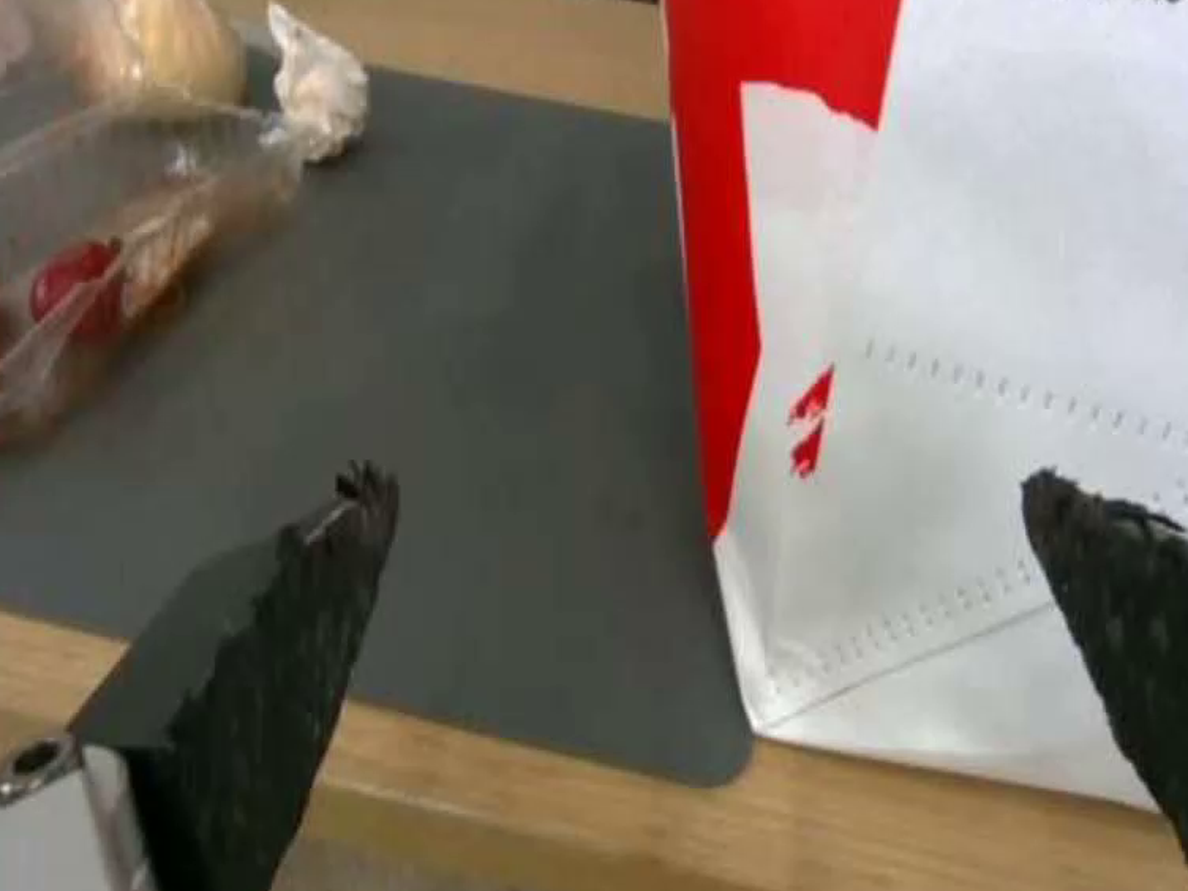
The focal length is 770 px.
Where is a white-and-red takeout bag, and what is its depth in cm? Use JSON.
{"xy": [1043, 195], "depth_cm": 15.8}
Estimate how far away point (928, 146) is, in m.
0.16
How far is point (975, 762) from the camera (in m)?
0.21
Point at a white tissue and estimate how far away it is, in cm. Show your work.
Position in the image: (321, 81)
Edge pixels: (273, 83), (365, 74)
Span in pixels = √((365 - 273)² + (83 - 74)²) = 92 px
Real span ≈ 5.0 cm
Depth = focal length · real span / span in pixels = 770 · 5.0 / 92 = 41.8 cm
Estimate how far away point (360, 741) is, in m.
0.22
